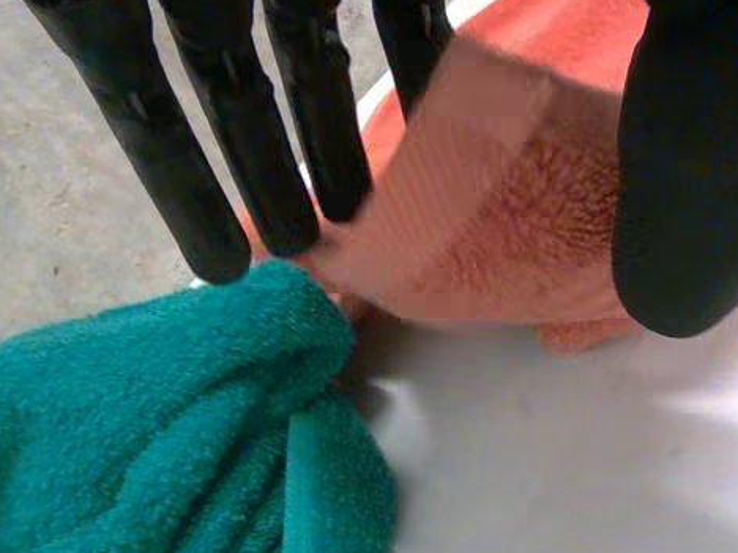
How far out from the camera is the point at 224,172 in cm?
66.8

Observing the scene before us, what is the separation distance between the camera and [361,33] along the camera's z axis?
0.73m

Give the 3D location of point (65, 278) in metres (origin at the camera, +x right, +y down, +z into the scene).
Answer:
(-0.286, 0.002, 0.599)

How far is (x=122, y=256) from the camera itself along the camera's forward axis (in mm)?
620

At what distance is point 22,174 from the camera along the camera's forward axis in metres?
0.58

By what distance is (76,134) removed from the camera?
1.961 ft

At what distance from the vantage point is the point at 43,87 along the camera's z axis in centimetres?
58.3

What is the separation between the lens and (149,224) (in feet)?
2.07

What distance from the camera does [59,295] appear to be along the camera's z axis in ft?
1.96

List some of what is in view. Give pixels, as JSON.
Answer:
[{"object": "bunched teal terry towel", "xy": [134, 467]}, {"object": "orange cloth", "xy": [511, 183]}]
